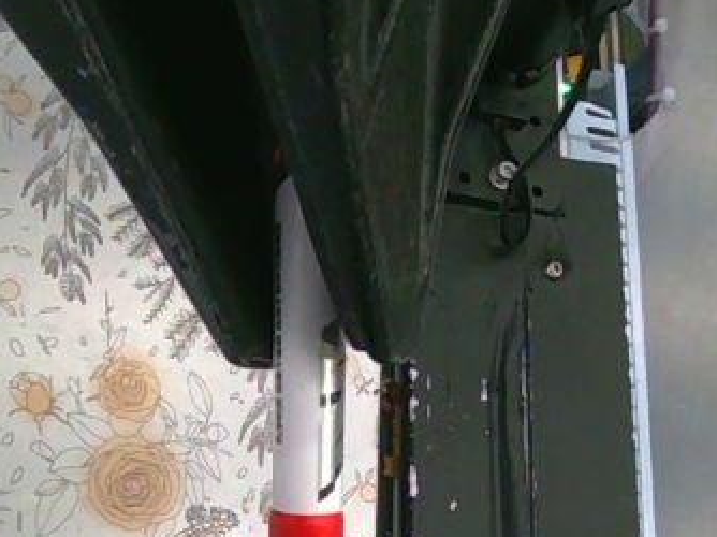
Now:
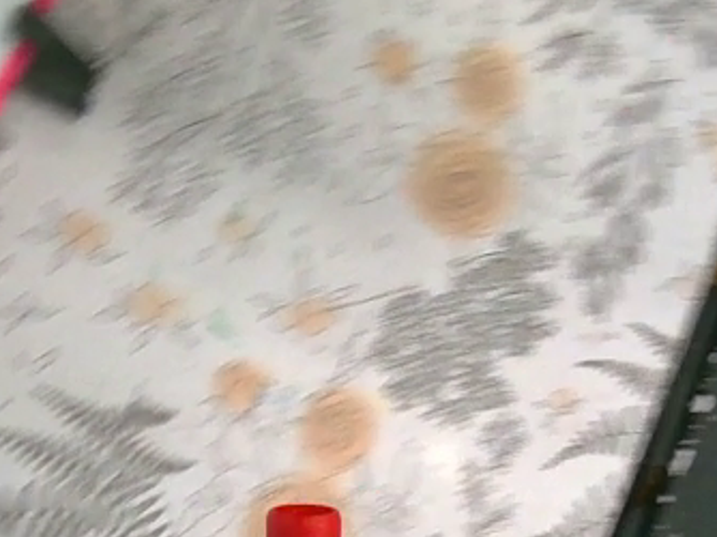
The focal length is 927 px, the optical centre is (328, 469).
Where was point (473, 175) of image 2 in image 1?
[142, 469]
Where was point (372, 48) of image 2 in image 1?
[14, 394]
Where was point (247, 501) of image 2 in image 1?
out of view
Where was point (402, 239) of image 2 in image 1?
out of view
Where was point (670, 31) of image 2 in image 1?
hidden
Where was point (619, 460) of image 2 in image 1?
out of view
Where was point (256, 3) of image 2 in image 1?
out of view
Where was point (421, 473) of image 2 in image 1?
out of view
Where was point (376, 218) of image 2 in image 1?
out of view
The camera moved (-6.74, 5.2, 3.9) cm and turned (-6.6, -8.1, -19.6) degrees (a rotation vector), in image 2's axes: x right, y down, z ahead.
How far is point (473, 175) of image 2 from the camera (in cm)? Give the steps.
Match in image 1: (142, 469)
Lens distortion: small
Without the rotation = (142, 469) rotated by (6.6, 8.1, 19.6) degrees = (301, 325)
Shift in x = 301 - 473 = -172 px
Pixels from centre = 301 - 328 = -27 px
Depth = (focal length · move right - pixels from centre · move ahead) / shift = (927 · (-6.74) - (-27) · 3.9) / (-172) = (-6247.98 - (-105.3)) / (-172) = -6142.68 / (-172) = 35.7 cm
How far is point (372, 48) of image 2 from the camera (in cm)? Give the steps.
Match in image 1: (14, 394)
Lens distortion: small
Without the rotation = (14, 394) rotated by (6.6, 8.1, 19.6) degrees = (207, 213)
Shift in x = 207 - 372 = -165 px
Pixels from centre = 207 - 328 = -121 px
Depth = (focal length · move right - pixels from centre · move ahead) / shift = (927 · (-6.74) - (-121) · 3.9) / (-165) = (-6247.98 - (-471.9)) / (-165) = -5776.08 / (-165) = 35.0 cm
